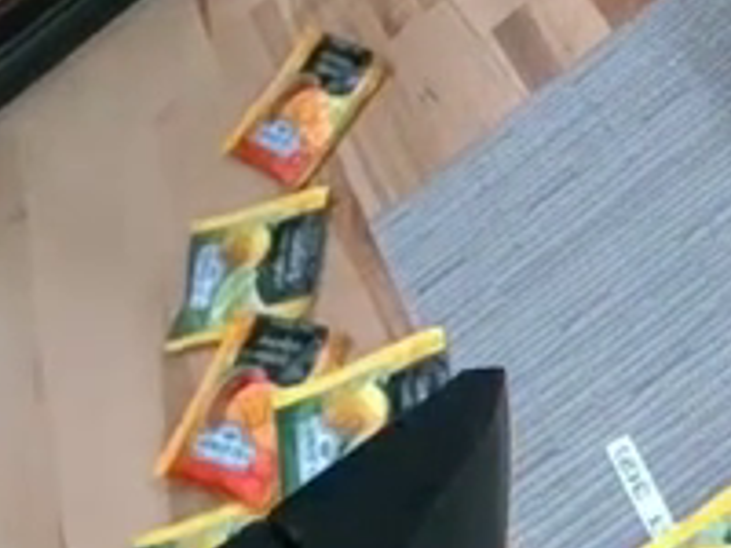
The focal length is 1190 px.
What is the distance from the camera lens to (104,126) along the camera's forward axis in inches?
26.73

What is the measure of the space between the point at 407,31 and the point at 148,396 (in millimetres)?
202

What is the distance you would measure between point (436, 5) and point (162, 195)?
0.545 ft

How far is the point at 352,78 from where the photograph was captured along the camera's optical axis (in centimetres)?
56.7

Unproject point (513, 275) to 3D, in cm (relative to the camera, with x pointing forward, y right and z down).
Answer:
(45.2, 5.7, 0.1)

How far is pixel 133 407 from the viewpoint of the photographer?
0.550m

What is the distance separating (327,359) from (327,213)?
0.249 ft

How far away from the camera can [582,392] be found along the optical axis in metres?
0.407

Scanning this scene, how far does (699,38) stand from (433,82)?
0.131 meters

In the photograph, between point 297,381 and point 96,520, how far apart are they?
4.27 inches

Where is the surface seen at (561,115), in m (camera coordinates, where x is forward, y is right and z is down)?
(0.477, 0.080, -0.065)

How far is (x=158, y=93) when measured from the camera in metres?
0.664

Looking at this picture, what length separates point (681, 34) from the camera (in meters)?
0.457

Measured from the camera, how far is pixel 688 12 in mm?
460

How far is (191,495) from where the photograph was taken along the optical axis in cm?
50.1

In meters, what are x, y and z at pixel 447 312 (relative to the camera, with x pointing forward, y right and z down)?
(0.463, 0.033, 0.014)

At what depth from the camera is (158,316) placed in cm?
56.9

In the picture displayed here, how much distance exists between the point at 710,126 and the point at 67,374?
0.324 m
